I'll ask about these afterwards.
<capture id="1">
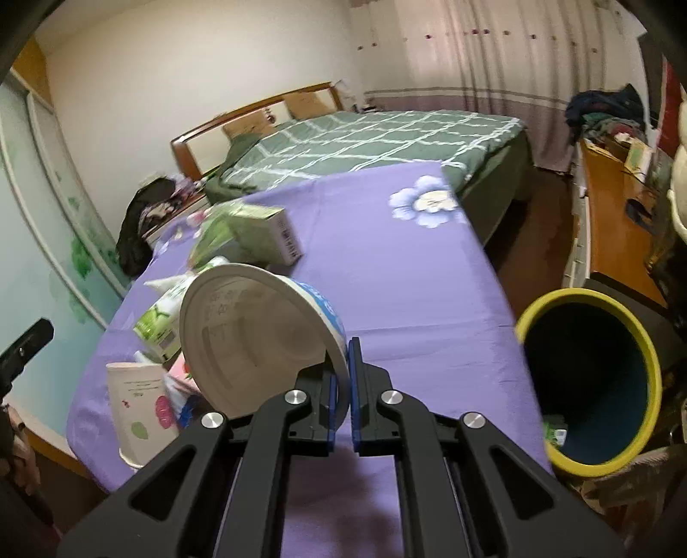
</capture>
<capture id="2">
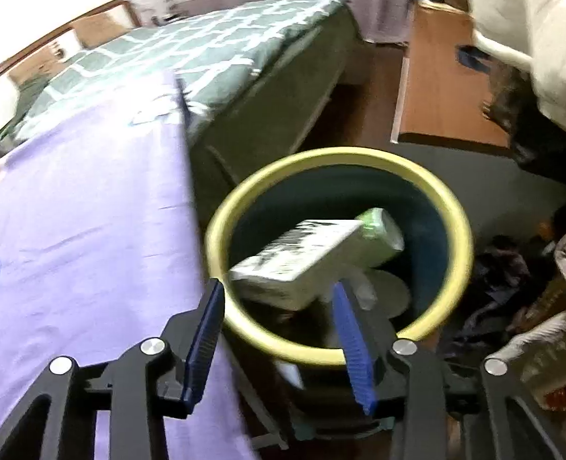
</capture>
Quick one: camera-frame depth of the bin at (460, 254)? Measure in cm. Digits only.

22.1

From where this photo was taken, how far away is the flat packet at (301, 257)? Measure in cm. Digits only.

28.1

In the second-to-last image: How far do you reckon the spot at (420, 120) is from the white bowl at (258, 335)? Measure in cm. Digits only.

203.1

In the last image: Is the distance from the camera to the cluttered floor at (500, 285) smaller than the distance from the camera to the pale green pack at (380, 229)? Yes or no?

no

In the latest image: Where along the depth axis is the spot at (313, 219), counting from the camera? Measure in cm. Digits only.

36.6

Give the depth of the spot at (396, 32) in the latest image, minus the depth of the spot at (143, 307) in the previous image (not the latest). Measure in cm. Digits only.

184.9

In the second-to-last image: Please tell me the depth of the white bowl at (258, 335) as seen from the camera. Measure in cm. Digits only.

14.5

